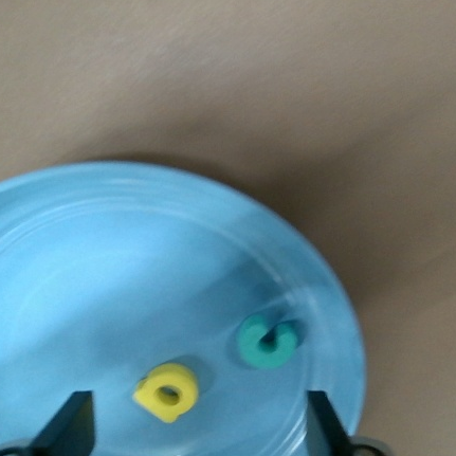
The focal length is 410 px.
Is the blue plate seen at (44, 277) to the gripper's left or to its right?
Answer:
left
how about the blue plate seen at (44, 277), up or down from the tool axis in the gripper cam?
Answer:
up
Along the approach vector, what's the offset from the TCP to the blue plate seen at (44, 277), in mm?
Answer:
11 millimetres
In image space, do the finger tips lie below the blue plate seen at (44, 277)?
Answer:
yes
